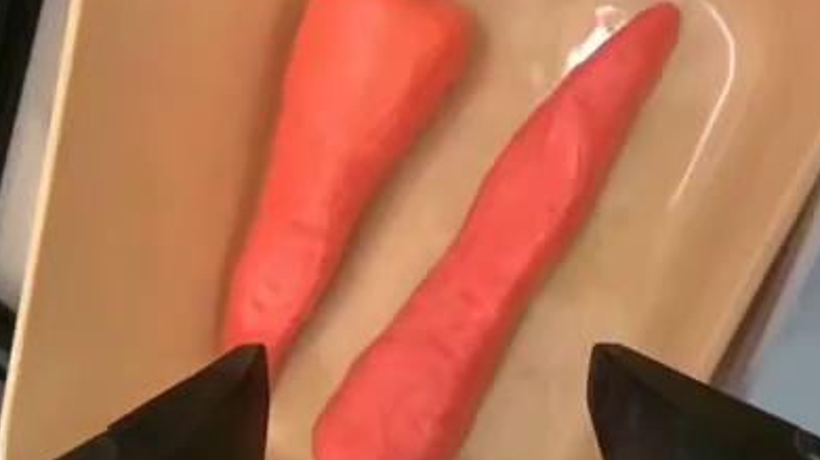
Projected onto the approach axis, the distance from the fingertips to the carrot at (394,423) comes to 5 cm.
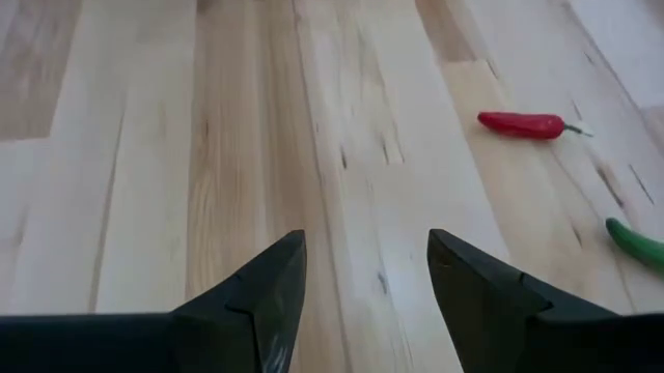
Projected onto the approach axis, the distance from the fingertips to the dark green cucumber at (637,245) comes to 6 cm.
